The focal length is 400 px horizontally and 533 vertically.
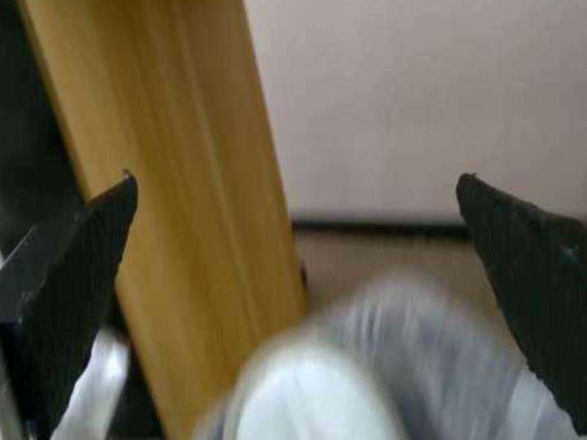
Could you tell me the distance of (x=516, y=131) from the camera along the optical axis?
2.661ft

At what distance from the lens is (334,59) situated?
95.4 cm

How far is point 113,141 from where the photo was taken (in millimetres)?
488

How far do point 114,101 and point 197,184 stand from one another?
0.525ft

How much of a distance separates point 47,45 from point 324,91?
2.255ft

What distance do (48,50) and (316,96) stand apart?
2.270ft

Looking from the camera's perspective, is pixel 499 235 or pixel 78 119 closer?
pixel 499 235

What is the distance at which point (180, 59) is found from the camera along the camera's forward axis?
22.62 inches

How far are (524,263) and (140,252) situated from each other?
49.8 centimetres

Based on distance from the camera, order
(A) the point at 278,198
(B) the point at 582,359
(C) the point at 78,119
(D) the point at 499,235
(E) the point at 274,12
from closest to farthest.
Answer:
1. (B) the point at 582,359
2. (D) the point at 499,235
3. (C) the point at 78,119
4. (A) the point at 278,198
5. (E) the point at 274,12

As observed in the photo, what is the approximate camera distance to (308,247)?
111.8cm

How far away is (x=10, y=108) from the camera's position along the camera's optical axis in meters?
0.43

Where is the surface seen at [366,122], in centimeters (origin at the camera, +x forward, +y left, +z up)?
(97.1, -17.6, 18.1)

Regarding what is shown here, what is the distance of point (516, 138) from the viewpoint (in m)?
0.82

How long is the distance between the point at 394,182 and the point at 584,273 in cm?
93.3

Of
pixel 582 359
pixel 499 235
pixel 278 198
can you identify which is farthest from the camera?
pixel 278 198

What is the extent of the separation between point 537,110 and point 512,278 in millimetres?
812

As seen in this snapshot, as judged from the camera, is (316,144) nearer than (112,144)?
No

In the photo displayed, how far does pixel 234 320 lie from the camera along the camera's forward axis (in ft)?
2.20

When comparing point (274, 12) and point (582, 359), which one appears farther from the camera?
point (274, 12)

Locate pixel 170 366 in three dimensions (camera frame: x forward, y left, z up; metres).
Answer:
(0.563, 0.179, -0.158)

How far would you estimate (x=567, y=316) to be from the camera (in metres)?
0.09

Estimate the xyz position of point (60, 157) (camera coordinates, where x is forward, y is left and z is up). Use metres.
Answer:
(0.469, 0.292, 0.059)
